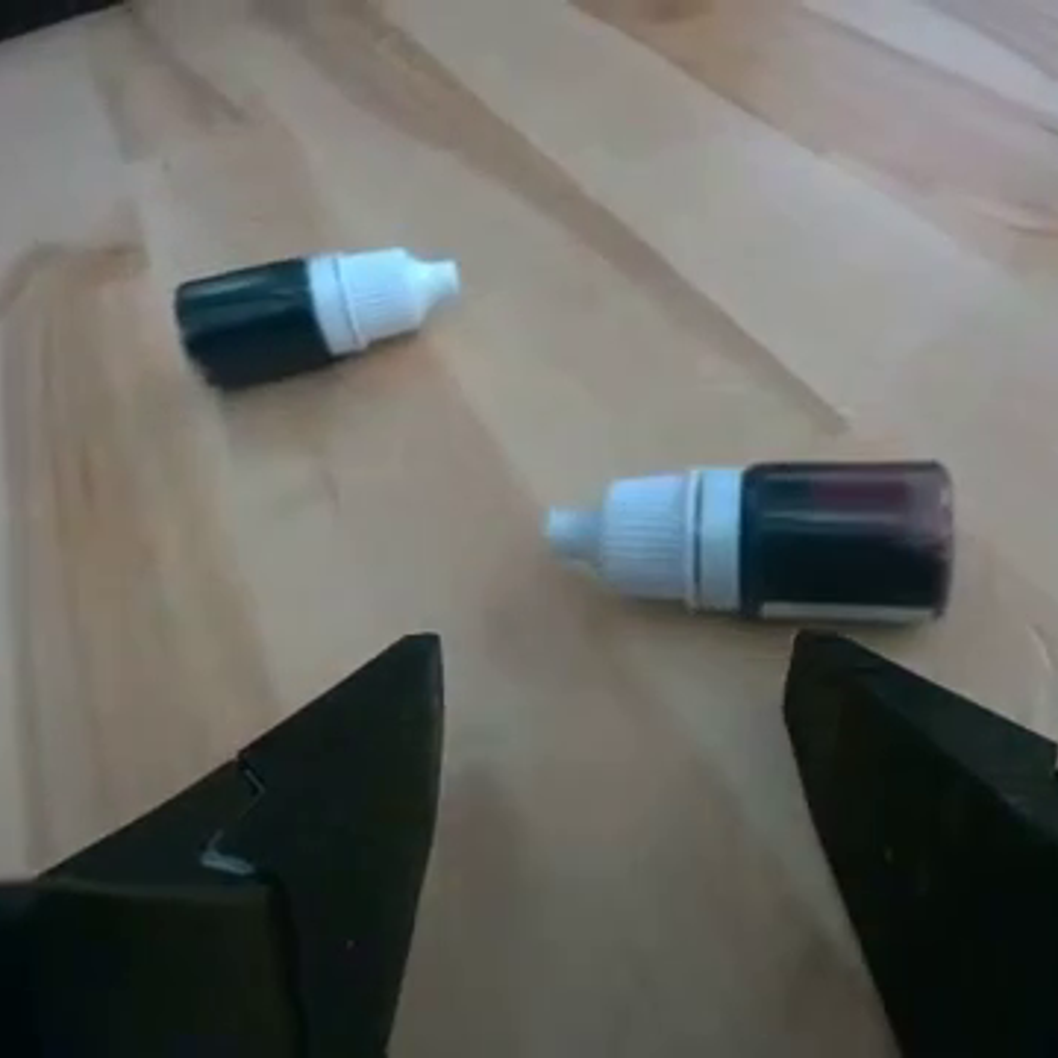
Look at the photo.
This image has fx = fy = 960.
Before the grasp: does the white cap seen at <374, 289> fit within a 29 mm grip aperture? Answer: yes
